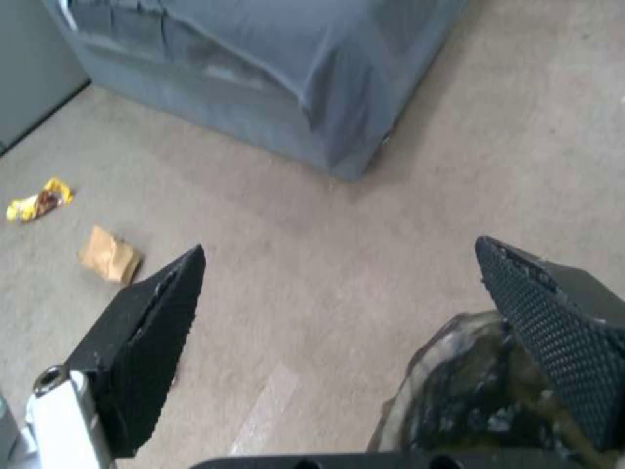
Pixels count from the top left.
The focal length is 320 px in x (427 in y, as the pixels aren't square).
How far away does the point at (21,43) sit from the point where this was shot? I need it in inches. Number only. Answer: 50.5
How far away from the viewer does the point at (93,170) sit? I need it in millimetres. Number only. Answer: 1047
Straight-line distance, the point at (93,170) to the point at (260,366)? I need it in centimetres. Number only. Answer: 87.1
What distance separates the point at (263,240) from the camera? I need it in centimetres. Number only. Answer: 69.7
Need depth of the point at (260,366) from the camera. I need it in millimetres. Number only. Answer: 545
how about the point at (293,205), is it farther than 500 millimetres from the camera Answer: Yep.
